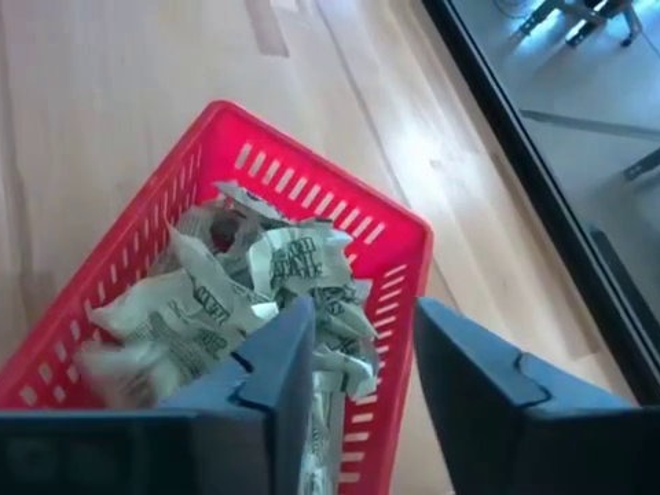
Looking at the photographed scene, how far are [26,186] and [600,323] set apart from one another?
363 mm

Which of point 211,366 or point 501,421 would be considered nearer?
point 501,421

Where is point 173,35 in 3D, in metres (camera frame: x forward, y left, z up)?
(0.267, 0.094, 0.128)

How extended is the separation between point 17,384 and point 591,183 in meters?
2.551

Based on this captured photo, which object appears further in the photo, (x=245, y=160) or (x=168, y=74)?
(x=168, y=74)

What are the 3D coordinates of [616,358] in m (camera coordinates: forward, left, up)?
(0.316, -0.205, -0.079)

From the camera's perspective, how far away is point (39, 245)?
0.180 m

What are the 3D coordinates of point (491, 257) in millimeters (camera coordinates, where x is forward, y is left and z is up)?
(307, -111, -7)

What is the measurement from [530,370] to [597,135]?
9.672 feet

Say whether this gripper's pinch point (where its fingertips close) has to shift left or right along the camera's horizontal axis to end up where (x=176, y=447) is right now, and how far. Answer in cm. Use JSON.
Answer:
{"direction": "left", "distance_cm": 2.3}

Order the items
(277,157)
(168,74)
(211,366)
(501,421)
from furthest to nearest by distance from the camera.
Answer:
(168,74)
(277,157)
(211,366)
(501,421)

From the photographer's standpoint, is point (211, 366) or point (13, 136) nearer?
point (211, 366)

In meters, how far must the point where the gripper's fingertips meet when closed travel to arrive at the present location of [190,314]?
0.067

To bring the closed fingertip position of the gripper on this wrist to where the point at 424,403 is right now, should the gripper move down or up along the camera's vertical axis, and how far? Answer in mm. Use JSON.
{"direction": "down", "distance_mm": 61}

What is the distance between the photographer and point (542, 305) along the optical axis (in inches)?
12.16

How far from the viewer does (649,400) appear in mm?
302

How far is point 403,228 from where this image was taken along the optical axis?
20.6 centimetres

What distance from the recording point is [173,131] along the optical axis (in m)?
0.235

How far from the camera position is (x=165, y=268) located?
0.170m

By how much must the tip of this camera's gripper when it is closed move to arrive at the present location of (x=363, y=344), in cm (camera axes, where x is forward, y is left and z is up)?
(6.4, -0.2, -1.9)

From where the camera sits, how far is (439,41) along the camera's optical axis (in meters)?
0.423

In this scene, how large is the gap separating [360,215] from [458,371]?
5.31 inches

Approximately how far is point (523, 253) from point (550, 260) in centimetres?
3.0

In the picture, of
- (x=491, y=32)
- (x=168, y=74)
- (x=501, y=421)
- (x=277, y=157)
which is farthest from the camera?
(x=491, y=32)

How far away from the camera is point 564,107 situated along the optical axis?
249.7 centimetres

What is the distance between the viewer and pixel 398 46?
15.12 inches

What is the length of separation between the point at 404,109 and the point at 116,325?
0.898 feet
